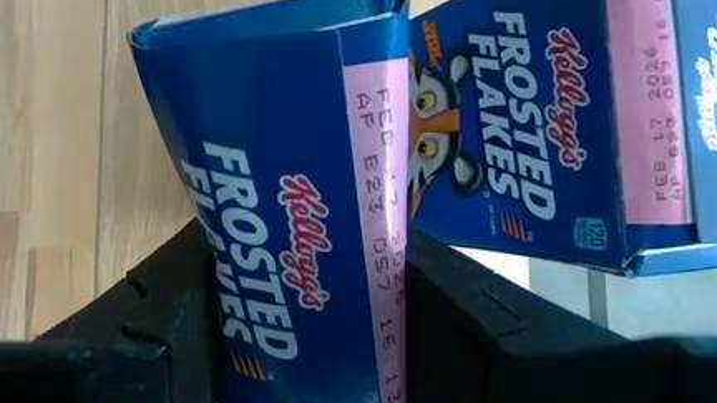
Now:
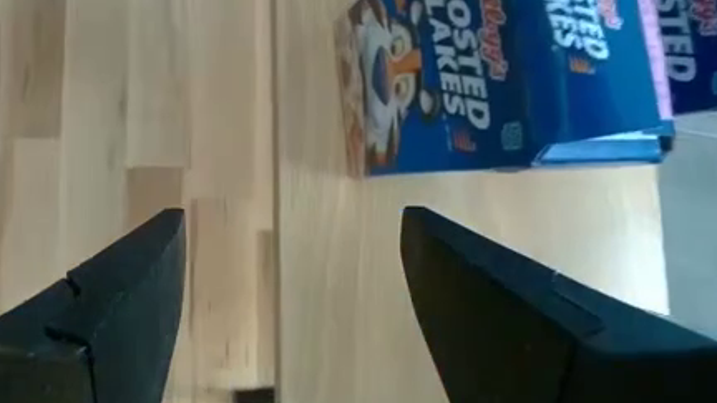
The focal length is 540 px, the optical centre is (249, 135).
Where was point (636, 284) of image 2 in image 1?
hidden
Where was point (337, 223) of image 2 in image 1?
hidden
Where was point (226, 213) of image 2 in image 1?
[71, 266]
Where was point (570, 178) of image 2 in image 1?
hidden
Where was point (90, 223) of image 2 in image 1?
out of view
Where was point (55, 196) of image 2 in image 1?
out of view
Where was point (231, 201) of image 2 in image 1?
[78, 252]
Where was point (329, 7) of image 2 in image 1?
hidden
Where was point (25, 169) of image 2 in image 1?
out of view
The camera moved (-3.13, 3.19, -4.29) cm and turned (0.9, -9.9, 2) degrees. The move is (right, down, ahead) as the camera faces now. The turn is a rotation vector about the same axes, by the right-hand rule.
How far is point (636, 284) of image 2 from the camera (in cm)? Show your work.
Match in image 1: hidden, so can't triangulate
Estimated depth ≈ 25.9 cm
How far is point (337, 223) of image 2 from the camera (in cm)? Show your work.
Match in image 1: hidden, so can't triangulate
Estimated depth ≈ 23.9 cm
